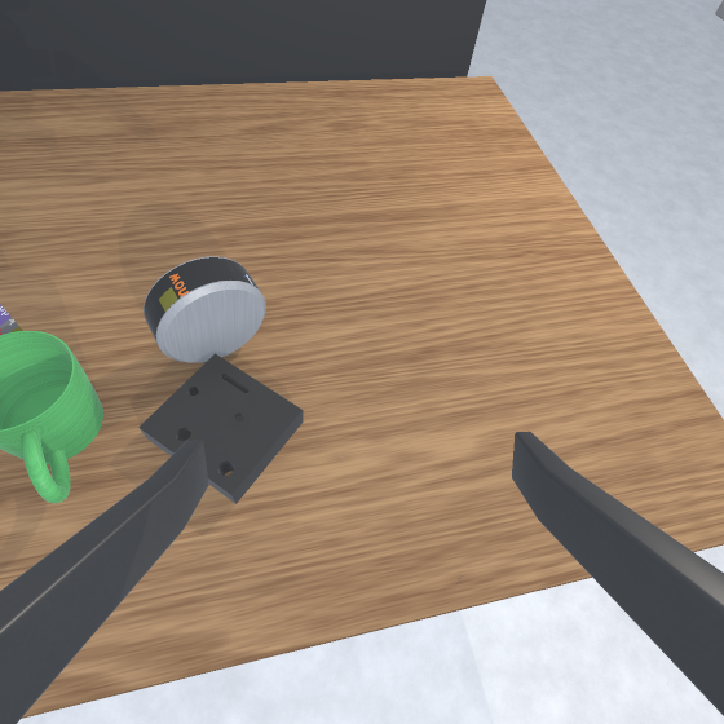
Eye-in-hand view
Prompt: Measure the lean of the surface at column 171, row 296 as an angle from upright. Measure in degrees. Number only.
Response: 60

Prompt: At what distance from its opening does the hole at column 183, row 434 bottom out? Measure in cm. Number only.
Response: 0.5

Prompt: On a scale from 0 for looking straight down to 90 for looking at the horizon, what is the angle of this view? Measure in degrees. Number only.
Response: 33

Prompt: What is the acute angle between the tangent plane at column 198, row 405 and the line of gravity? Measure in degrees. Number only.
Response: 90

